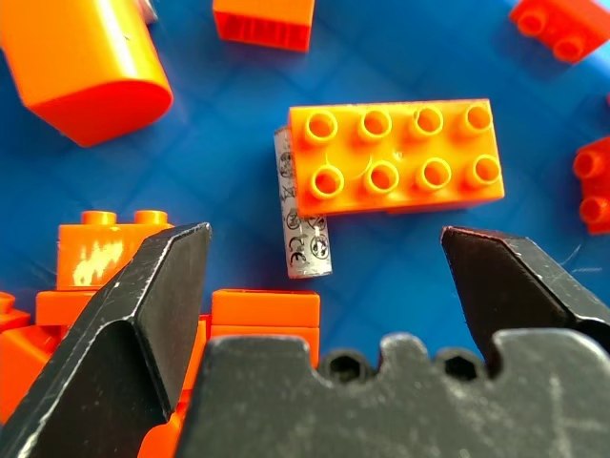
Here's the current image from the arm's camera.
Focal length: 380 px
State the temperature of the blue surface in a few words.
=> Can't tell from the photo.
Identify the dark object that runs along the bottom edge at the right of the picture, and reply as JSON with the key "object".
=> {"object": "gripper"}
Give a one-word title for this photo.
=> Bricks
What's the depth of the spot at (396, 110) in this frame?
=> 10.1 centimeters.
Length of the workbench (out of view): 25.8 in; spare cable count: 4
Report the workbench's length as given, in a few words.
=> 25.8 in
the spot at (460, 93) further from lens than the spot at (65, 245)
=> Yes.
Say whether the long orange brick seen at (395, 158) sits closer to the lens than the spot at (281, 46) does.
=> Yes.
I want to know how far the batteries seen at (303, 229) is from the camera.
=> 10.4 centimeters.
